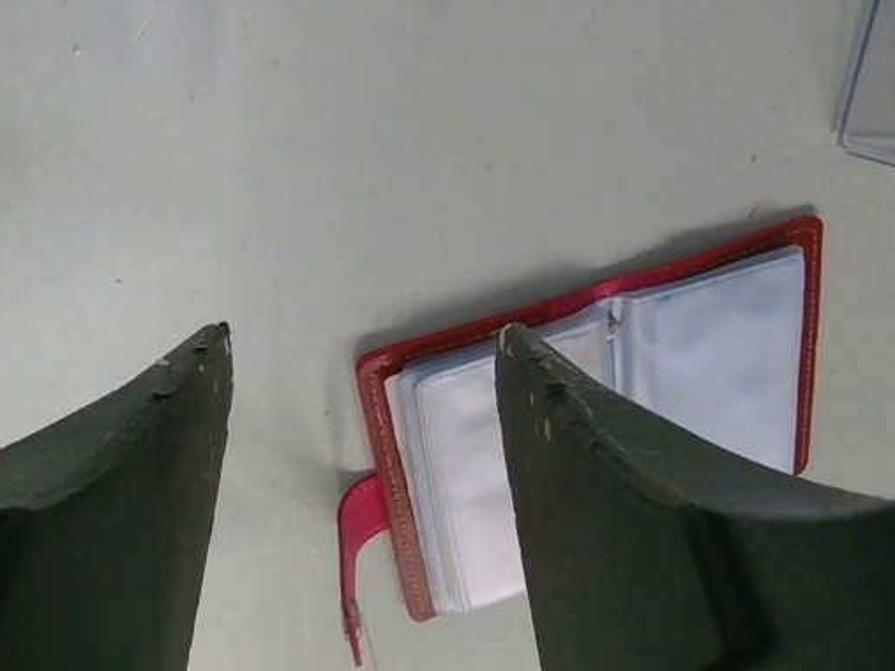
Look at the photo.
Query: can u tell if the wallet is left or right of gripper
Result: For the wallet, it's right.
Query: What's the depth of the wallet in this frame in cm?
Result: Looks like 23.7 cm.
